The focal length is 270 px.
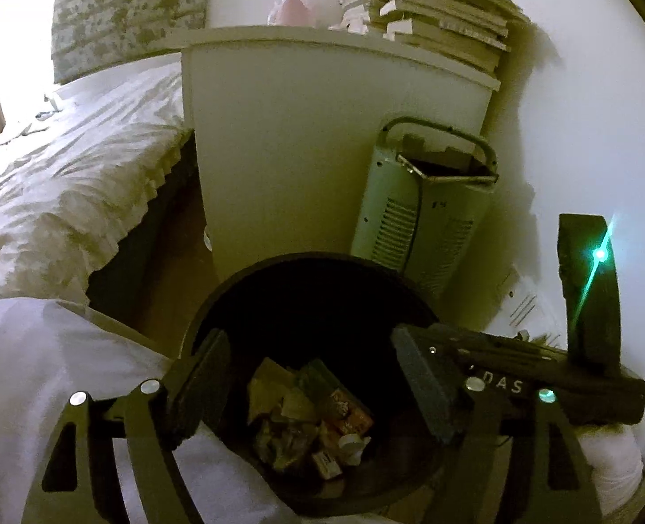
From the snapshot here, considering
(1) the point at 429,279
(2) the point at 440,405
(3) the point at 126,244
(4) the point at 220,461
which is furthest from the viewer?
(3) the point at 126,244

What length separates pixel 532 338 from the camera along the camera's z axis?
36.6 centimetres

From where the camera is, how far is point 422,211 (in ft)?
1.217

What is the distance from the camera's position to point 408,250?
419 mm

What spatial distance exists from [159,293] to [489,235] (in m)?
0.913

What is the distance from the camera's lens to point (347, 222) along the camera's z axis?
58.1 centimetres

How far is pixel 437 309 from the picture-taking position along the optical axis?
11.36 inches

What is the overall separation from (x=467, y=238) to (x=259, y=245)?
43.0 centimetres

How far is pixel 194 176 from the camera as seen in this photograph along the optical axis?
1.163 m

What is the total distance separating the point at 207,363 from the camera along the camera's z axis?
87 millimetres

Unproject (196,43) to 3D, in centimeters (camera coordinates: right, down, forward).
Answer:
(-18.9, -33.6, 28.3)

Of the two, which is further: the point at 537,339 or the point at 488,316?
the point at 488,316

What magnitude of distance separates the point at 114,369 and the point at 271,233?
1.558ft

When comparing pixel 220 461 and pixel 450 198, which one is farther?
pixel 450 198

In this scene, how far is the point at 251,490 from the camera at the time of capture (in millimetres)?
101

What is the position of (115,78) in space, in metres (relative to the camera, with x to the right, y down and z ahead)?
(-1.242, -1.120, 1.006)

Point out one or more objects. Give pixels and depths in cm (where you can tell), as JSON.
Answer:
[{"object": "rumpled pale quilt", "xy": [66, 196]}, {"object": "white cabinet", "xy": [310, 143], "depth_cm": 44.8}, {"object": "round black bin", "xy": [310, 302], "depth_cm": 35.7}, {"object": "pale green heater", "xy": [425, 214], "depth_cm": 37.2}]

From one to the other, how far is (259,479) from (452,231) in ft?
1.304
